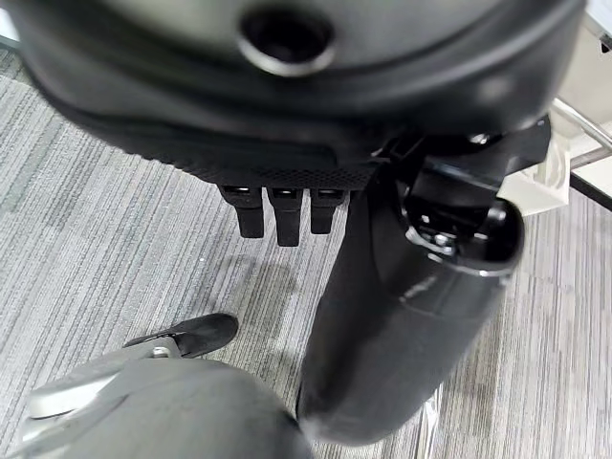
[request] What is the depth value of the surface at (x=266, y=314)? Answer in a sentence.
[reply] That's 63.8 cm.
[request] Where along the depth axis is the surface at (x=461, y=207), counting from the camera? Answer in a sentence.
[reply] I'd say 7.0 cm.
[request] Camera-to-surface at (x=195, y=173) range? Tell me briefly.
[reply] Somewhere near 8.0 cm.
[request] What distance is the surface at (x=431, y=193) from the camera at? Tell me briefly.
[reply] 6.8 cm, roughly.
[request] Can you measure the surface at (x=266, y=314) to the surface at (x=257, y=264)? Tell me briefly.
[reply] Roughly 11.1 cm in a straight line.
